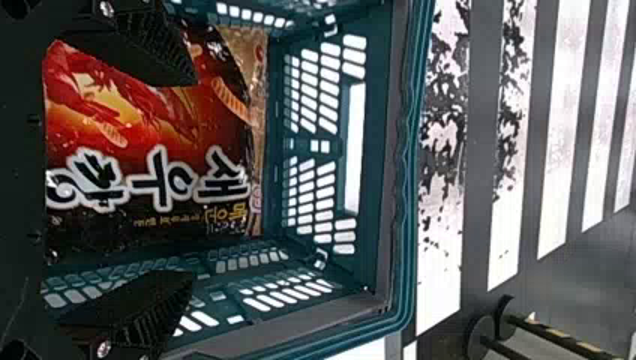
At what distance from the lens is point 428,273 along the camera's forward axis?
5.733ft

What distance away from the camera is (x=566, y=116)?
2.530 metres

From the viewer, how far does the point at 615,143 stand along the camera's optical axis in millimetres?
3304

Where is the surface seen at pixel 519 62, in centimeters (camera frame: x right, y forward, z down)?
(125.9, 201.5, -72.7)

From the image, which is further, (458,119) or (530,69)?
(530,69)

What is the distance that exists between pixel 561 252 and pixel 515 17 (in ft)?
6.935

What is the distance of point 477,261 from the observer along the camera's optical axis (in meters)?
2.037

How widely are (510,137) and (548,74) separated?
0.634 m

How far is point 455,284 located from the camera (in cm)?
191.9

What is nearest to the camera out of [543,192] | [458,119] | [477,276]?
[458,119]

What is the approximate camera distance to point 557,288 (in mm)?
2908

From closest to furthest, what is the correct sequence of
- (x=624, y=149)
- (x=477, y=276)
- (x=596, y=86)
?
(x=477, y=276) < (x=596, y=86) < (x=624, y=149)

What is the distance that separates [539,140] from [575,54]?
80.0cm

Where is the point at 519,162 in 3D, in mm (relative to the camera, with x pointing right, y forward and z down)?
(1362, 2185, -106)

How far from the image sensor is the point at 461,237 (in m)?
1.889

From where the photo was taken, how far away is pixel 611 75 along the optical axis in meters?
2.977

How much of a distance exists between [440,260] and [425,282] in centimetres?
15.9

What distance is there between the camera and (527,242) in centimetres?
241.8

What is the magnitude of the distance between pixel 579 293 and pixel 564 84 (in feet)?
7.293

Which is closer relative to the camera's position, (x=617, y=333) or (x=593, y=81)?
(x=593, y=81)

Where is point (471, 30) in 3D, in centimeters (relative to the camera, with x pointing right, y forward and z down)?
(80.7, 169.8, -77.8)

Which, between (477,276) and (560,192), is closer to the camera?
(477,276)

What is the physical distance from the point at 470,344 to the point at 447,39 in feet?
6.029
